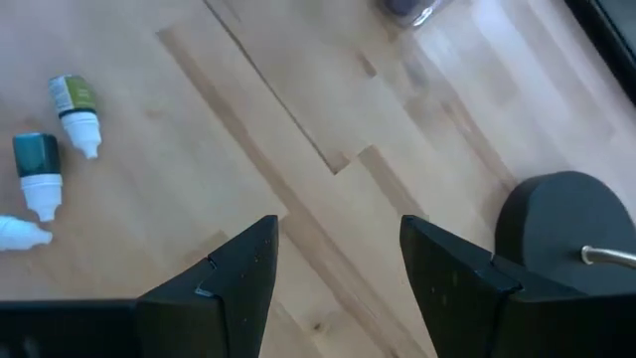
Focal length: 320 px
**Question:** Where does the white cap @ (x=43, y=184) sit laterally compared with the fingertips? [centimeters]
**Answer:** left: 15.8 cm

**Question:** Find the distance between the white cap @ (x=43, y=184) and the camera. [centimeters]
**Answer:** about 17.2 cm

